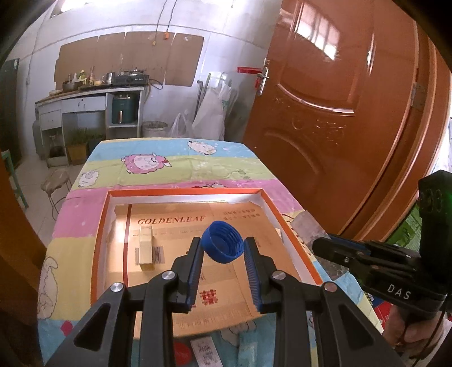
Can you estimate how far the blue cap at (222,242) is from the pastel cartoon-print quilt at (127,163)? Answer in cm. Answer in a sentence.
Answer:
The actual distance between the pastel cartoon-print quilt at (127,163) and the blue cap at (222,242) is close to 37.1 cm.
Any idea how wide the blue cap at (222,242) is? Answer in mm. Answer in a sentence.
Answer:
Measured across, the blue cap at (222,242) comes to 30 mm.
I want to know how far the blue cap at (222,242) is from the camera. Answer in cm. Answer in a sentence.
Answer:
Looking through the camera, the blue cap at (222,242) is about 12.3 cm away.
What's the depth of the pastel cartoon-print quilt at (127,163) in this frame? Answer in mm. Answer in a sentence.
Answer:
The distance between the lens and the pastel cartoon-print quilt at (127,163) is 380 mm.
